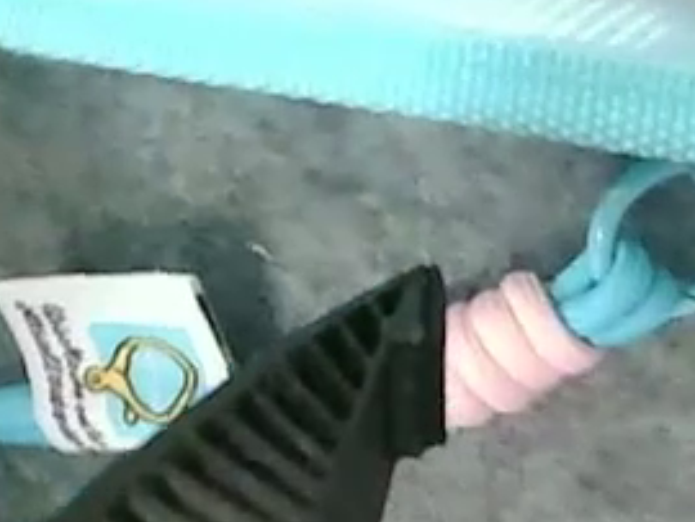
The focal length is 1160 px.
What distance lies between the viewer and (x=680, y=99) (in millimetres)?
109

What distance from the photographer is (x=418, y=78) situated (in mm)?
119

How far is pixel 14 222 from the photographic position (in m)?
0.170

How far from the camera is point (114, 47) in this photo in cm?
13.5

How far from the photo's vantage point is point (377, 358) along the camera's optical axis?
11.6 centimetres

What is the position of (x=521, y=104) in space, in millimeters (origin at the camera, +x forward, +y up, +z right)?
(115, 16, 17)

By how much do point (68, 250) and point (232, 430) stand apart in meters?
0.072

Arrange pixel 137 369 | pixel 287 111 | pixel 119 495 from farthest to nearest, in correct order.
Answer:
pixel 137 369, pixel 287 111, pixel 119 495

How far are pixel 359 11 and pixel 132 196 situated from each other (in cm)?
4.3

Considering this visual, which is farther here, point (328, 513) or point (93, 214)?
point (93, 214)

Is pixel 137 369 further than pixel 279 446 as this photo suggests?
Yes

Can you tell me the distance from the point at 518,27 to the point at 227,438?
6.3 centimetres

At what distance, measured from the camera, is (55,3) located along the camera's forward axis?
137 millimetres

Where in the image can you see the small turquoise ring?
(683, 232)

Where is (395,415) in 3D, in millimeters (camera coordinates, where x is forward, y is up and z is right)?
(120, -15, 5)

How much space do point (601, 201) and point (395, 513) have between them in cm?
5.7

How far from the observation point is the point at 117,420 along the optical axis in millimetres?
178

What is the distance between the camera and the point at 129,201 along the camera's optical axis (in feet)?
0.538
